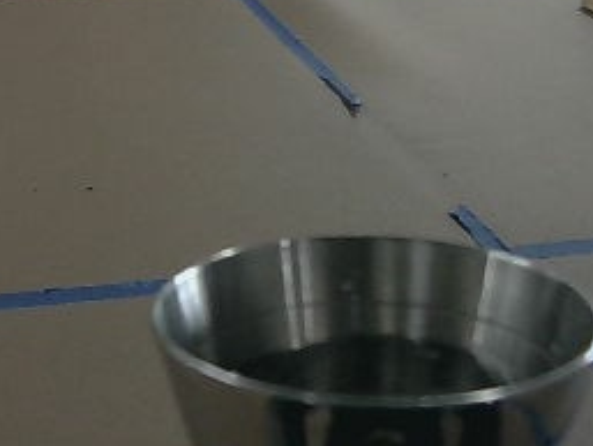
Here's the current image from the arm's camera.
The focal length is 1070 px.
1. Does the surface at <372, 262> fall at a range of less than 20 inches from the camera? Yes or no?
yes
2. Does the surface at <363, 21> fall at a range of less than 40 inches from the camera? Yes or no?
yes
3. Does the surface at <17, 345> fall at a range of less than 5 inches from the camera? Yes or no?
no
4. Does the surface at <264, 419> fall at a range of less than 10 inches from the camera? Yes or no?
yes
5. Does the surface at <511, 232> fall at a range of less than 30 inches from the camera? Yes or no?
yes
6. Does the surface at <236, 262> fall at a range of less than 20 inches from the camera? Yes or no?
yes
